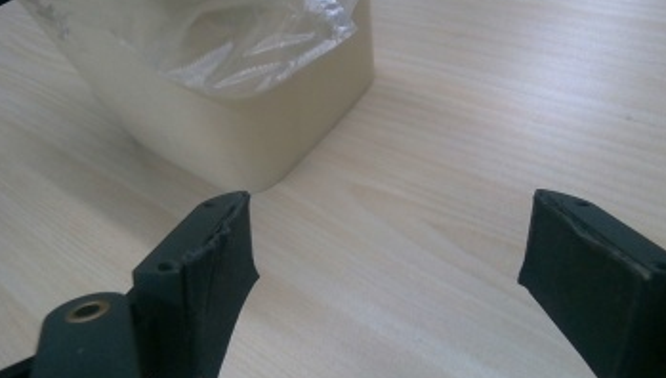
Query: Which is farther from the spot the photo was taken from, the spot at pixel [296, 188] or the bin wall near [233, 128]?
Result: The spot at pixel [296, 188].
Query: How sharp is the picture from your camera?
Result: Slightly soft and grainy
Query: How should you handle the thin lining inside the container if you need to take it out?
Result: Pinch a loose fold of the plastic and lift it slowly so that it doesn't tear or drag the container along.
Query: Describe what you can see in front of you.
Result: A beige container lined with clear plastic stands on a pale wood-grain surface, with two dark gripper fingers in the foreground.
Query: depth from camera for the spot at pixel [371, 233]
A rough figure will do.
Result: 22cm.
